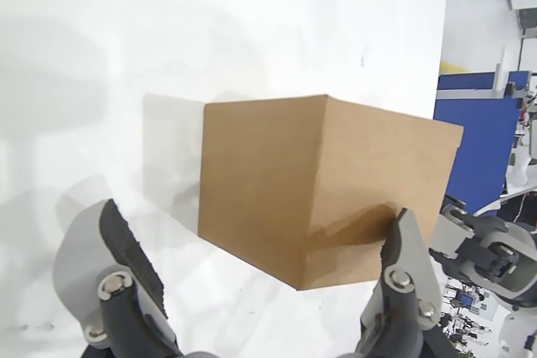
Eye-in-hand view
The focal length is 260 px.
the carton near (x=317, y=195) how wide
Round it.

about 8 centimetres

